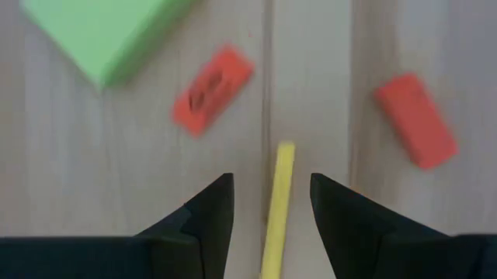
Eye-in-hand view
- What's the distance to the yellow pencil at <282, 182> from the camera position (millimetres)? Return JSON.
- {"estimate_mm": 134}
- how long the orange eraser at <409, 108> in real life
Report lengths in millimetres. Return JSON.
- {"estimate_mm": 50}
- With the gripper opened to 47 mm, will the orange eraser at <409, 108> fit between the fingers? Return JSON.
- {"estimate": true}
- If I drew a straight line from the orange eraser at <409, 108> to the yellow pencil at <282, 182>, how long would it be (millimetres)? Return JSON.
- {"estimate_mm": 76}
